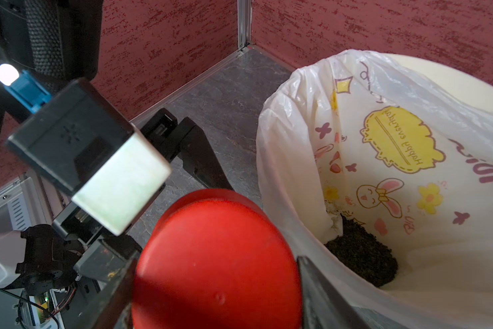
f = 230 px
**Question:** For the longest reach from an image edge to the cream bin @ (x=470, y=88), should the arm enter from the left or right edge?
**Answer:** left

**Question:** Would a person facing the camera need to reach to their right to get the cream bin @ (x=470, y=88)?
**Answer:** no

